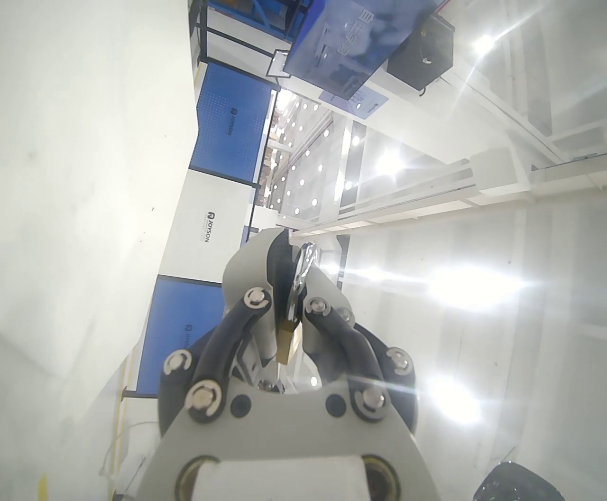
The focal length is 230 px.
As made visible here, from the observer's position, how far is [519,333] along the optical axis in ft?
10.47

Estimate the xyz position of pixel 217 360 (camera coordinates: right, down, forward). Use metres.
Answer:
(-0.024, 0.034, 0.069)

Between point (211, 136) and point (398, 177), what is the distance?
11.832ft

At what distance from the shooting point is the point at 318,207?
622.0cm

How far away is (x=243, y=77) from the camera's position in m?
3.06

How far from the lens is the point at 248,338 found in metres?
0.08

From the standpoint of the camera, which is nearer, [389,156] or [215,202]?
[215,202]

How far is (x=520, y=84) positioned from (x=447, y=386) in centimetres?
485.3

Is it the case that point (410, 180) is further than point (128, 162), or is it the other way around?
point (410, 180)

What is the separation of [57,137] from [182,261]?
3.04 meters

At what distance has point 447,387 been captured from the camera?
144.50 inches

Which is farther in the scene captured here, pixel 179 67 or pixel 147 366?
pixel 147 366

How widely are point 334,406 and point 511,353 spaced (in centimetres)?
479.4

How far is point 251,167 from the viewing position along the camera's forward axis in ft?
10.25

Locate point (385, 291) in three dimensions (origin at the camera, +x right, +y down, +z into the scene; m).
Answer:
(1.883, 0.858, 4.668)

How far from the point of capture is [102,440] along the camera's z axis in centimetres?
222.2

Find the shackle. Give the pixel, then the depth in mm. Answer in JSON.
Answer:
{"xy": [299, 278], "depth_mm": 113}

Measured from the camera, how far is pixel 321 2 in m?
1.53
